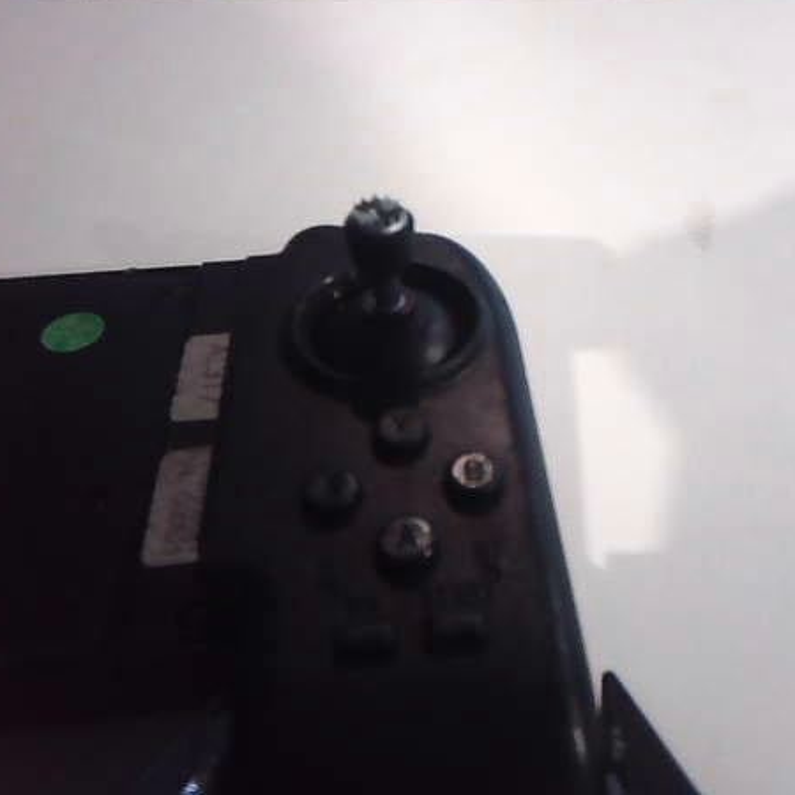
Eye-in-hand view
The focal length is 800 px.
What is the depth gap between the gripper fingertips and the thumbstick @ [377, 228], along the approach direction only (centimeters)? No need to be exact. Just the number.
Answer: 4
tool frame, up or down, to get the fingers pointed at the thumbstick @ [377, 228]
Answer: up
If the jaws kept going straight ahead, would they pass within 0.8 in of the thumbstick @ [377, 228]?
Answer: no
